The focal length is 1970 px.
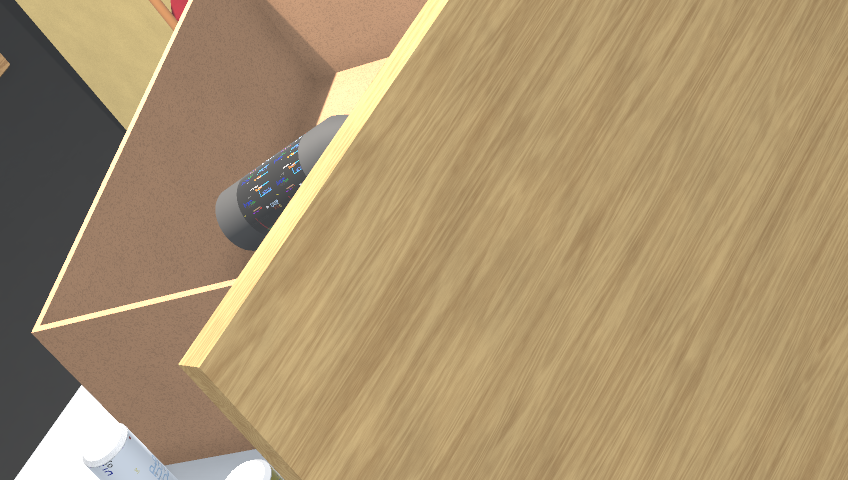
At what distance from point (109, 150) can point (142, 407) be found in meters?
2.38

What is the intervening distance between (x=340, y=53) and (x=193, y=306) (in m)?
0.63

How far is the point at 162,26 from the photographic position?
11.539 ft

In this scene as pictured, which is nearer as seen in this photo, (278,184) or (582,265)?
(582,265)

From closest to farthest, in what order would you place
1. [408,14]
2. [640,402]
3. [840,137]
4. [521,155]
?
[521,155], [640,402], [840,137], [408,14]

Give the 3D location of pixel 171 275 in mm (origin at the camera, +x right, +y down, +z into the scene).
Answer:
(-271, 38, 2119)

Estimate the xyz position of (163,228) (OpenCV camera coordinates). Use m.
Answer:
(-0.280, -0.012, 2.123)

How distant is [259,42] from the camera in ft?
7.69

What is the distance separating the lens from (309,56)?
2.41m

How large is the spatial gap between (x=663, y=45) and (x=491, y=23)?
19.3cm

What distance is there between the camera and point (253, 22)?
2.34 metres

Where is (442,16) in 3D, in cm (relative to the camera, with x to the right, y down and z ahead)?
(1.2, -14.8, 131.0)

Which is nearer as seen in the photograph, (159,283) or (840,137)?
(840,137)

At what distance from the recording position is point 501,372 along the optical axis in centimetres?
136.6

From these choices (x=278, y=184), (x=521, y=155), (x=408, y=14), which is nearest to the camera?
(x=521, y=155)

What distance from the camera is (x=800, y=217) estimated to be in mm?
1626

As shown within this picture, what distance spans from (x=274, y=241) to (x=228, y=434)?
0.79m

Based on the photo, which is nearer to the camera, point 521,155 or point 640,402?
point 521,155

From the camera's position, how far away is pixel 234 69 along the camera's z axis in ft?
7.52

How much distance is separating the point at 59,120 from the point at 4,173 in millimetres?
175

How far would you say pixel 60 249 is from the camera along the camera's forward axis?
411.2 centimetres

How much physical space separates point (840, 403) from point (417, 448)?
517mm

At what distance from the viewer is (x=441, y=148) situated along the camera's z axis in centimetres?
131.4
